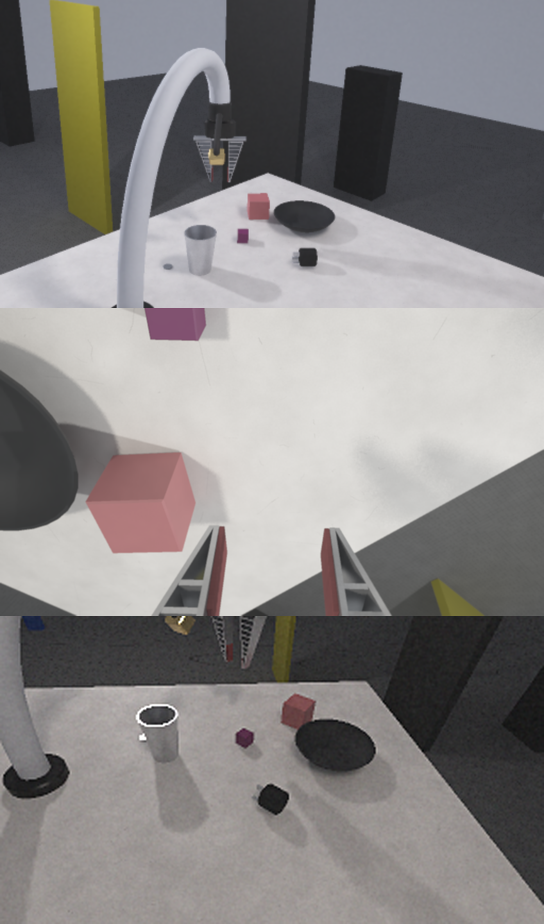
### Is the gripper to the left of the cube at x=176, y=323 in the image?
no

### What advance is still needed to bring the fingertips level with the cube at x=176, y=323? Give it in centimeters. A rough figure will do. Write numbers in words.
eleven centimetres

### gap between jaw tips and the block at x=143, y=503? Give it in centimeters. A rough figure will do. Write numbers in words.
fourteen centimetres

